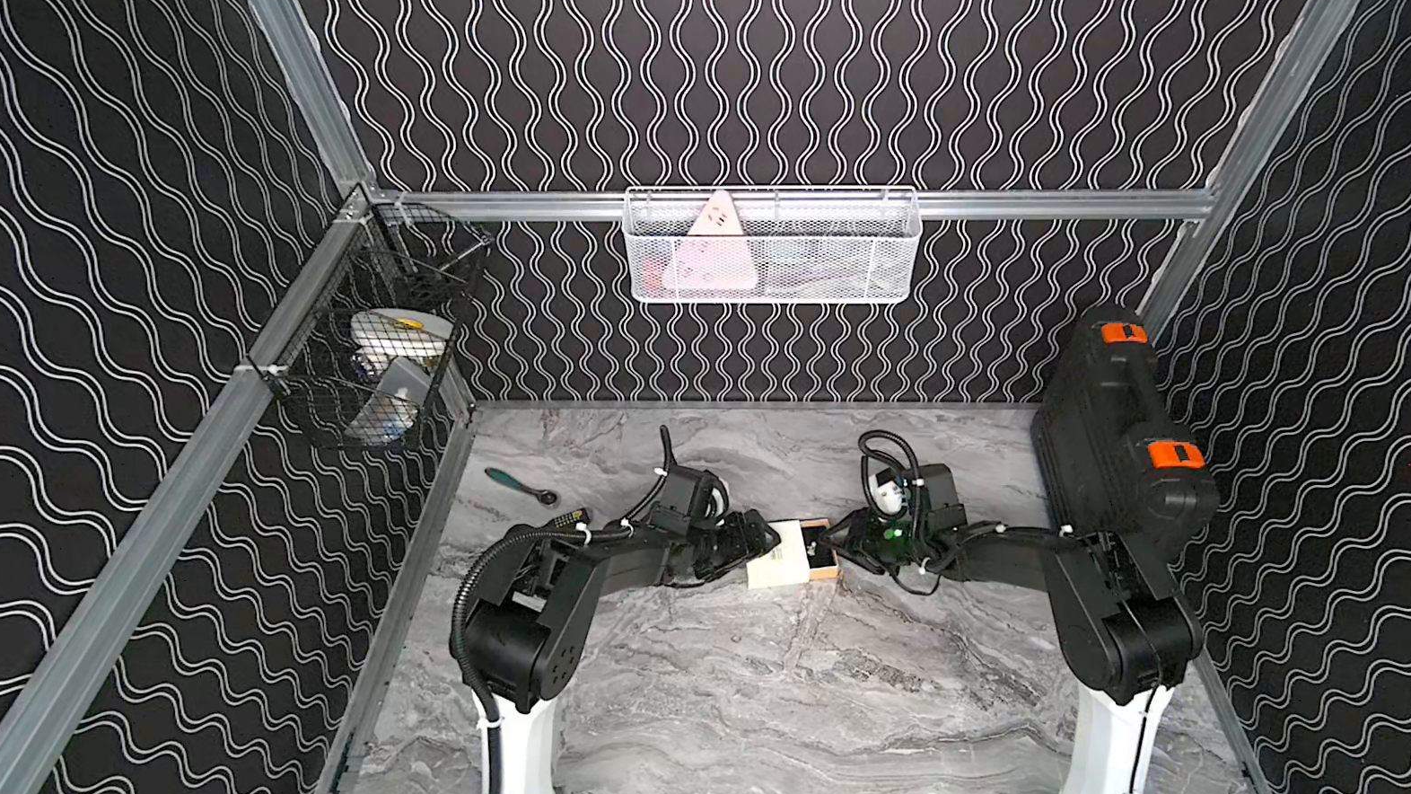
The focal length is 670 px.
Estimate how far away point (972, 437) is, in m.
1.190
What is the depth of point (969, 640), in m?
0.945
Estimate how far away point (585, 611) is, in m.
0.559
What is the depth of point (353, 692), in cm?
94.3
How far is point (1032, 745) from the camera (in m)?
0.857
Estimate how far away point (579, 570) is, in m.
0.554
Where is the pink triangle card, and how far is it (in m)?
(714, 255), 0.878 m
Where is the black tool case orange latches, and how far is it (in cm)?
(1132, 479), 81.4 cm
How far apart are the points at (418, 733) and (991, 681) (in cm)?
75.9
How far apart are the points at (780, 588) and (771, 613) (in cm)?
4.2
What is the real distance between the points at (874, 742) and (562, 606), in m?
0.502
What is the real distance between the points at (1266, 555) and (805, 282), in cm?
69.8
